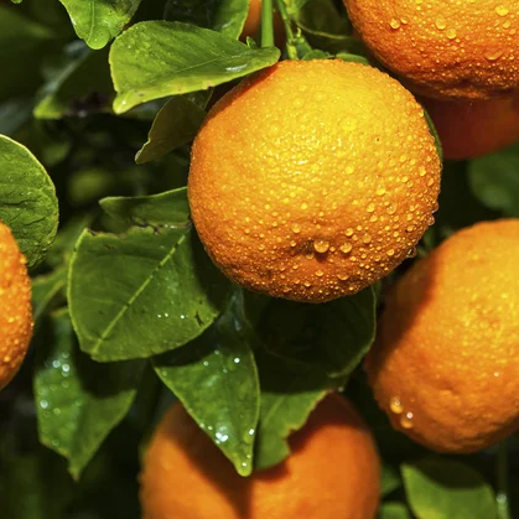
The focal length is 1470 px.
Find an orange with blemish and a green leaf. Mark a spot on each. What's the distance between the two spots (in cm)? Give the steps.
Orange with blemish: at (312, 178), depth ≈ 40.0 cm
Green leaf: at (218, 385), depth ≈ 48.6 cm
Gap in the image plane ≈ 7.4 cm
Depth gap = 48.6 - 40.0 = 8.6 cm
Distance = √(gap in the image plane² + depth gap²) = √(7.4² + 8.6²) = 11.3 cm
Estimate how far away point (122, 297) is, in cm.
46.9
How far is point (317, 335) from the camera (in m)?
0.490
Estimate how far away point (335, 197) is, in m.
0.401
